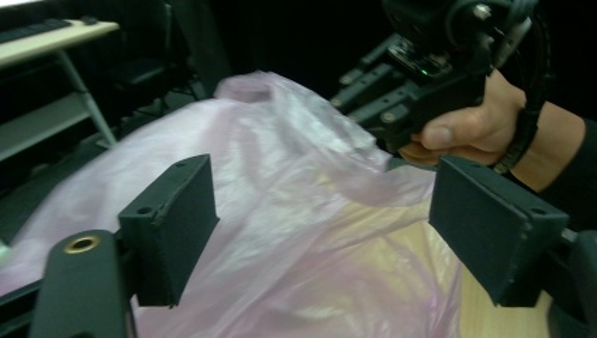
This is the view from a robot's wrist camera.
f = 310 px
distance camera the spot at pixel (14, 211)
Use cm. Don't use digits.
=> One hundred fifty-one centimetres
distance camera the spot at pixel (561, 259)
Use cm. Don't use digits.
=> Seven centimetres
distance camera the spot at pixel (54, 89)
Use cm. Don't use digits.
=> One hundred sixty-four centimetres
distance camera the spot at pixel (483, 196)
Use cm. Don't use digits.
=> Eight centimetres
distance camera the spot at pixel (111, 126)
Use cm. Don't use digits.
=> One hundred ninety-eight centimetres
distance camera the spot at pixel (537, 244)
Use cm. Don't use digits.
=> Seven centimetres
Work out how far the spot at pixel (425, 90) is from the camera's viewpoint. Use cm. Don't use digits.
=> Eighteen centimetres
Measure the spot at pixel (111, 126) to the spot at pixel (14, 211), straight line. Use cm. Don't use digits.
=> Seventy-one centimetres
